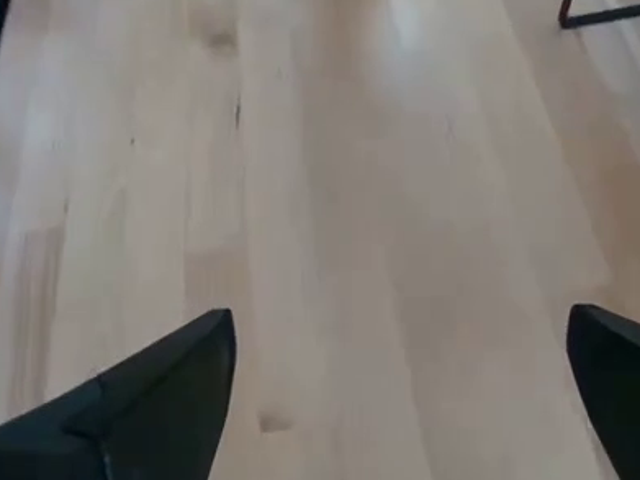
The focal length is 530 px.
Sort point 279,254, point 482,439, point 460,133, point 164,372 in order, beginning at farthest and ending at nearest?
point 460,133 > point 279,254 > point 482,439 > point 164,372

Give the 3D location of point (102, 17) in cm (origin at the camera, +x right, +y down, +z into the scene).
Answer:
(-20.8, -21.4, 53.0)

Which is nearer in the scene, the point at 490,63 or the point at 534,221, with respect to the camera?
the point at 534,221

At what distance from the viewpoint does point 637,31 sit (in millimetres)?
425

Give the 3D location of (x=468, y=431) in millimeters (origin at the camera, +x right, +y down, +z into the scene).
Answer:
(86, 111, 301)

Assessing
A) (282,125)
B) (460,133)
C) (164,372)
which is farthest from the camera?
(282,125)

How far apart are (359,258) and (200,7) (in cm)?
31.0

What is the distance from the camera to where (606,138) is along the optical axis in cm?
38.1

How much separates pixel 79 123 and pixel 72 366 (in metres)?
0.214

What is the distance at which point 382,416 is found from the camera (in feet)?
1.026

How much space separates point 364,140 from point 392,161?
3.0cm

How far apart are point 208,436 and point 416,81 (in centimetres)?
39.1

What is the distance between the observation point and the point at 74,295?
15.15 inches

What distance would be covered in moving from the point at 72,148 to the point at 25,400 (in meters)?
0.205

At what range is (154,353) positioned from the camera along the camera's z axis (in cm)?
8.3

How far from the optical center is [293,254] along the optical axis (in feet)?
1.225

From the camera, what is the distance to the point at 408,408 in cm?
31.2

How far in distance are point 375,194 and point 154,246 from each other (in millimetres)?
164

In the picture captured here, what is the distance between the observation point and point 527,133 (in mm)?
393

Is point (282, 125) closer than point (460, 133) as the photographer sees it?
No

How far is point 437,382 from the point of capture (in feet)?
1.040

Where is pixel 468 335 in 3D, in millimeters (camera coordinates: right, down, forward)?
(93, 59, 328)
